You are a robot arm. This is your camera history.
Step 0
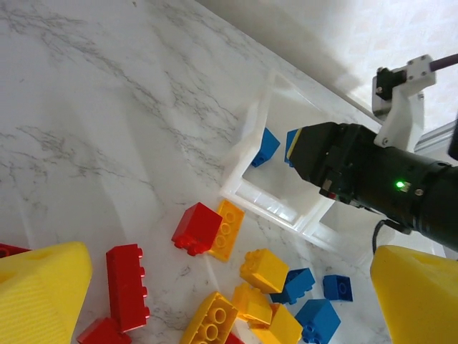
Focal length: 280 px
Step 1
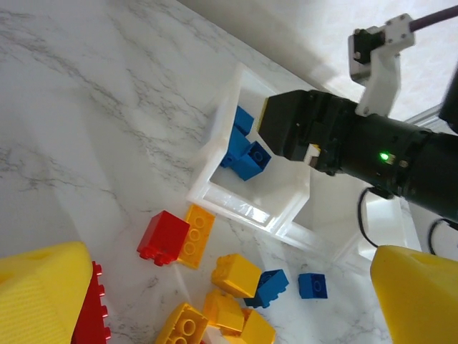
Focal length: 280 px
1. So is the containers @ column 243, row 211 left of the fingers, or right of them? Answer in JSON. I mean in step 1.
{"answer": "right"}
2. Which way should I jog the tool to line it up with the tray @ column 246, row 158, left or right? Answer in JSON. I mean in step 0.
{"answer": "right"}
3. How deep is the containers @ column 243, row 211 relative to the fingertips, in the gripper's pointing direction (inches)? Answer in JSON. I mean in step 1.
{"answer_in": 7.5}
